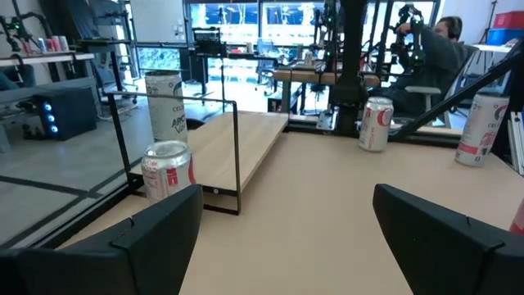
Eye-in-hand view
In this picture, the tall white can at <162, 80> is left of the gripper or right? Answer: Left
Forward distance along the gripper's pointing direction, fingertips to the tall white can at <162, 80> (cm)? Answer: 34.1 cm
